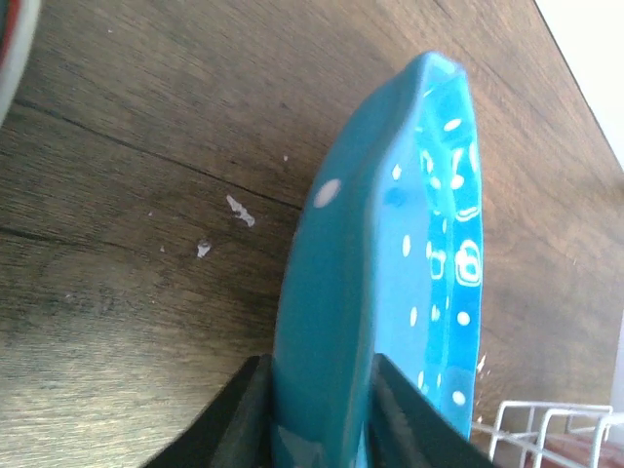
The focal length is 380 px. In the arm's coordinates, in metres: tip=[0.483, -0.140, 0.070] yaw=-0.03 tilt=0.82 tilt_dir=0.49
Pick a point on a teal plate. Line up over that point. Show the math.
Teal plate: at (414, 268)
Going straight down, the gripper lands at: (212, 328)
Gap right in the image ≈ 0.084 m
Gap up in the image ≈ 0.016 m
Image right, in the arm's axes = (cos(yaw), sin(yaw)) = (cos(-0.03), sin(-0.03)) = (1.000, -0.030)
Image up, in the arm's axes = (-sin(yaw), cos(yaw)) = (0.030, 1.000)
Move = gap right · image right + gap up · image up = 0.084 · (1.000, -0.030) + 0.016 · (0.030, 1.000) = (0.084, 0.013) m
New position = tip + move = (0.483, -0.140) + (0.084, 0.013) = (0.567, -0.127) m
Distance to move = √(0.084² + 0.013²) = 0.085 m
Lined up to begin with (within 0.02 m)? 0.085 ≥ 0.02, so no
